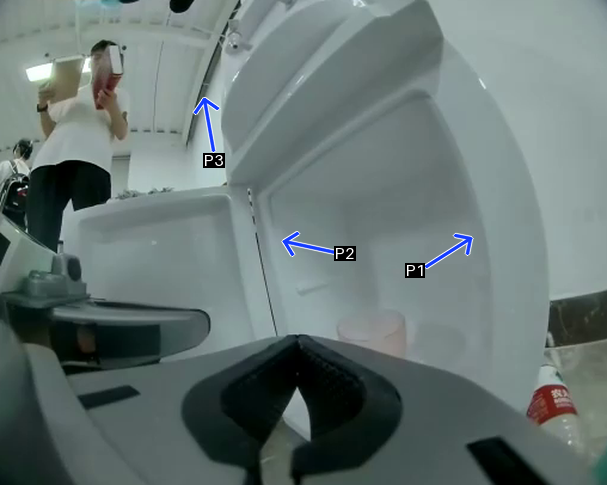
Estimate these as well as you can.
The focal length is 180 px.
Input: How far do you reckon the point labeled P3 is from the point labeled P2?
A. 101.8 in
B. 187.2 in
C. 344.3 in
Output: A
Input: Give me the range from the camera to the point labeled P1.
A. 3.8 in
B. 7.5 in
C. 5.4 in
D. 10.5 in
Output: B
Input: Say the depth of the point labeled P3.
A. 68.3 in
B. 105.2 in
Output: A
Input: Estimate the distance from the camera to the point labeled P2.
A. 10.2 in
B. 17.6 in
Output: A
